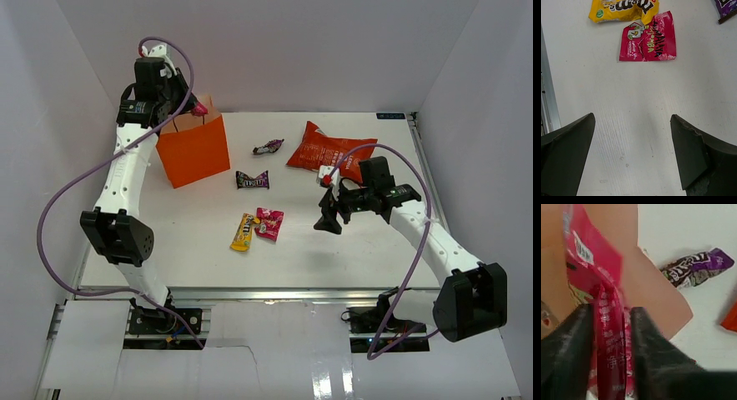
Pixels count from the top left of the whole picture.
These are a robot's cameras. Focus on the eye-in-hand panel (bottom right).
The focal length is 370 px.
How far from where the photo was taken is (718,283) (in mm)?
555

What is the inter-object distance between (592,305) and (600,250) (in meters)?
0.030

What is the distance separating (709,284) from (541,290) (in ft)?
0.810

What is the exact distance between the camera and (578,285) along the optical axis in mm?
147

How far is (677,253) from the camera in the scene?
0.535 m

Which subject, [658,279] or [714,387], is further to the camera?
[658,279]

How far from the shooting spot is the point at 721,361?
1.781 ft

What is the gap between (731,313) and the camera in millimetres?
538

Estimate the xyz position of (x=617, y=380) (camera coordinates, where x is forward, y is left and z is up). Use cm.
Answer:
(12.7, 0.7, -2.6)

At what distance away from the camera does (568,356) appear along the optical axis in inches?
3.63

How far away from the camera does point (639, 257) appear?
0.227m

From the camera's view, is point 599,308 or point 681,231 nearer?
point 599,308

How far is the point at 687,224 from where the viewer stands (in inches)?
21.47

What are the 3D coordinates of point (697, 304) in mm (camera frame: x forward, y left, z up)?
(538, -83, -3)

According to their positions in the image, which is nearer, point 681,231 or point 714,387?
point 714,387

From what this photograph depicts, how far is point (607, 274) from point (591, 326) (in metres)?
0.029

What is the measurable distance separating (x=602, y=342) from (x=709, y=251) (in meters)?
0.418
